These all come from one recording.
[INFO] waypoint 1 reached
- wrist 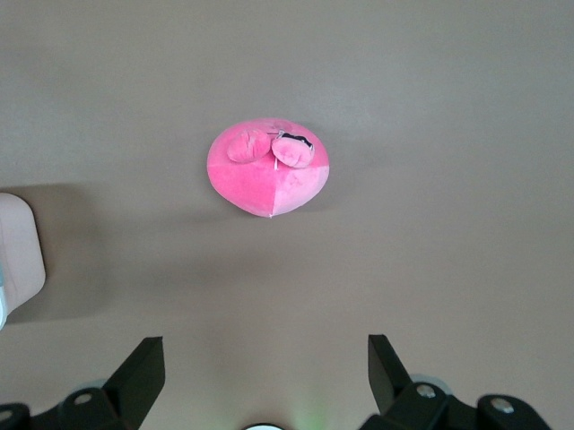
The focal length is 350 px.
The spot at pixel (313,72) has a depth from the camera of fifty-eight centimetres.
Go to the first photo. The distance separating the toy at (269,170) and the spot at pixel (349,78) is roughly twenty-five centimetres.
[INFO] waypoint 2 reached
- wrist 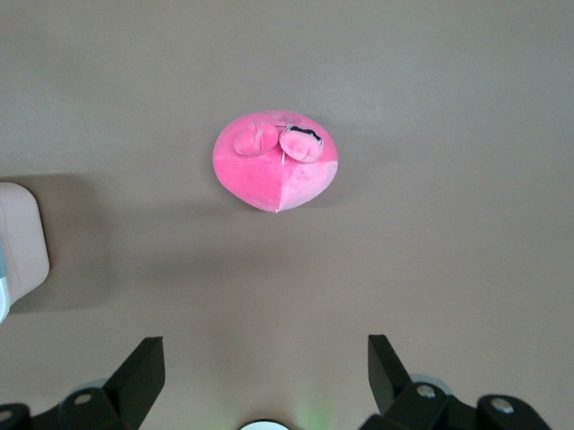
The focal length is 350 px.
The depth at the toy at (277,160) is forty-five centimetres.
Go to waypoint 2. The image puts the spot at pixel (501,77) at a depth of fifty-seven centimetres.
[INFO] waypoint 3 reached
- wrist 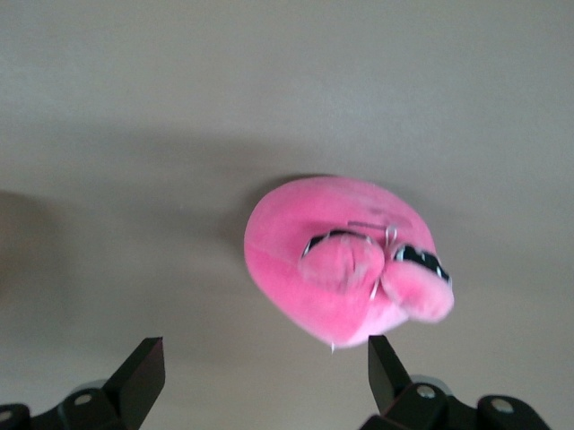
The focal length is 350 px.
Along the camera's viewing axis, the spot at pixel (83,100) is thirty-seven centimetres out.
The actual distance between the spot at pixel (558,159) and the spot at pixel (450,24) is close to nineteen centimetres.
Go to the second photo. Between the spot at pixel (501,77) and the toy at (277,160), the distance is forty-two centimetres.
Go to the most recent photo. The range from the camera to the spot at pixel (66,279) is forty-two centimetres.
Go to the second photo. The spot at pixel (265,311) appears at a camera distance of sixty-five centimetres.
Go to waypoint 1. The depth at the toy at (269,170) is forty-six centimetres.
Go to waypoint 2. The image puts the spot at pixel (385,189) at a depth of sixty-one centimetres.
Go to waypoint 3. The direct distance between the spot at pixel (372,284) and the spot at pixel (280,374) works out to twenty-seven centimetres.
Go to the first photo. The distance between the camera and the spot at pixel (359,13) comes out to fifty-seven centimetres.
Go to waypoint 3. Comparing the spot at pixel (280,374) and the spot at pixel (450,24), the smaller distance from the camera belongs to the spot at pixel (450,24).
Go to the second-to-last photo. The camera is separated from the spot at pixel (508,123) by fifty-eight centimetres.
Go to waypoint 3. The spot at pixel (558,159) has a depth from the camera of thirty-seven centimetres.
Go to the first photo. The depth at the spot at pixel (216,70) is fifty-eight centimetres.
